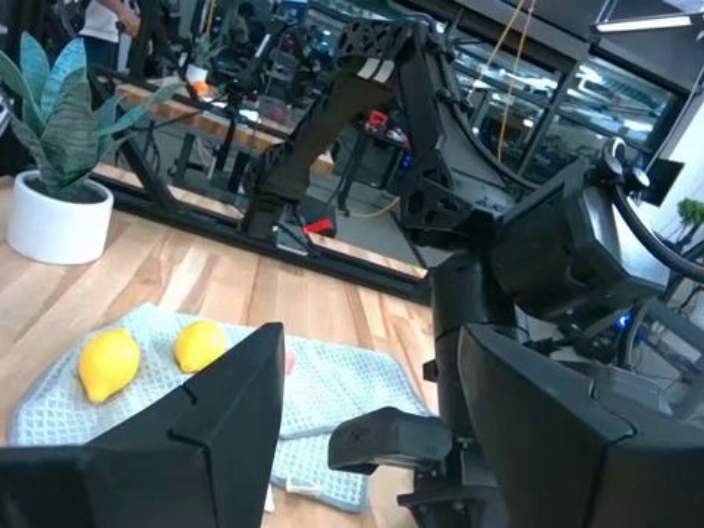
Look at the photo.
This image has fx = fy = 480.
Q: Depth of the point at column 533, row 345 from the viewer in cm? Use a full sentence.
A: In camera coordinates, the point at column 533, row 345 has a depth of 24.6 cm.
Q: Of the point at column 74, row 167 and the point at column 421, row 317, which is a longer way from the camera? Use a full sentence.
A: Seen from the camera, of the point at column 74, row 167 and the point at column 421, row 317 the further one is the point at column 421, row 317.
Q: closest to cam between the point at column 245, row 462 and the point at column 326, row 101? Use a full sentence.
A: Comparing how far the point at column 245, row 462 and the point at column 326, row 101 are from the camera, the nearer is the point at column 245, row 462.
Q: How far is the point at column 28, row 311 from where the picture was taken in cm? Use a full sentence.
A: The point at column 28, row 311 has a depth from the camera of 42.9 cm.
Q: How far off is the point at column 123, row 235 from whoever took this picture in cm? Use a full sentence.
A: The z-distance from the camera to the point at column 123, row 235 is 63.1 cm.
